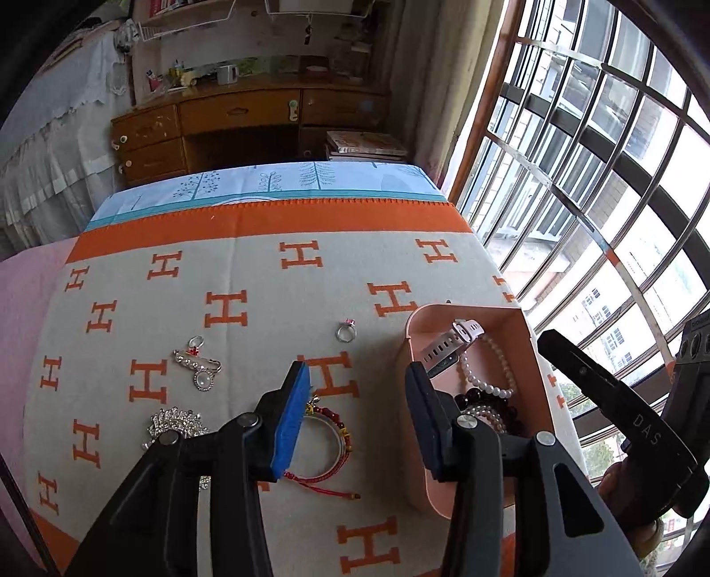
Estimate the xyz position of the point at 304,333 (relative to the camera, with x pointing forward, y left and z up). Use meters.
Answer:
(0.251, 0.046, -0.030)

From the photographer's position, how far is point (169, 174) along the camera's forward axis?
90.6 cm

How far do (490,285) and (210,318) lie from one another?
0.332 meters

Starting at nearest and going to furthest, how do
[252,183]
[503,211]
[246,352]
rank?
[246,352] < [252,183] < [503,211]

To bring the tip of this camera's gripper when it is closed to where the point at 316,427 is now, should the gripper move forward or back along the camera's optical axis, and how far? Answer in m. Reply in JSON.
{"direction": "forward", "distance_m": 0.070}

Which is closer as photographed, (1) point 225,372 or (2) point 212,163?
(1) point 225,372

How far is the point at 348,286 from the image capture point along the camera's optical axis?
0.292 metres

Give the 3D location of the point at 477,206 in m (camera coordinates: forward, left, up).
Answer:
(0.867, -0.444, 0.339)

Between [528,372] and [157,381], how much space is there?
348 millimetres

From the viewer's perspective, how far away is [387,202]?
0.401m

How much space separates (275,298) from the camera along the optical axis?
0.271 metres

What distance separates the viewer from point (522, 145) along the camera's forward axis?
0.617 m

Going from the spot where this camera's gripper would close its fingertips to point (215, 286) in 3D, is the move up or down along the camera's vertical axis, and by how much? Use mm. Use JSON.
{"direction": "up", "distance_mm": 51}

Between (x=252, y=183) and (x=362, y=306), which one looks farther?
(x=252, y=183)

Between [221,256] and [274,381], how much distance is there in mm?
169

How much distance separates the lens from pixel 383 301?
0.938 ft

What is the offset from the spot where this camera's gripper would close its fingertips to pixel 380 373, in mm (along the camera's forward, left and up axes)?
(106, -24, -30)

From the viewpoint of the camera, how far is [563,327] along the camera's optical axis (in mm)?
558

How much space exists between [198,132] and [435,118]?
892 millimetres

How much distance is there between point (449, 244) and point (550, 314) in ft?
1.514

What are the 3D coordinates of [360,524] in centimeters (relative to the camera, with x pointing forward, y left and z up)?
(15.6, -0.6, -17.0)

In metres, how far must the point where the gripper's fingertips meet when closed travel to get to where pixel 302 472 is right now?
0.114

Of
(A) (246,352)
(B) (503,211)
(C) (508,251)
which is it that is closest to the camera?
(A) (246,352)

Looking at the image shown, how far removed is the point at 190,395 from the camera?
0.647 feet

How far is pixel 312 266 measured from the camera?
0.995 ft

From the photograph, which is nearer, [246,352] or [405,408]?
[405,408]

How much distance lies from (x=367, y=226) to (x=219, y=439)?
33.0cm
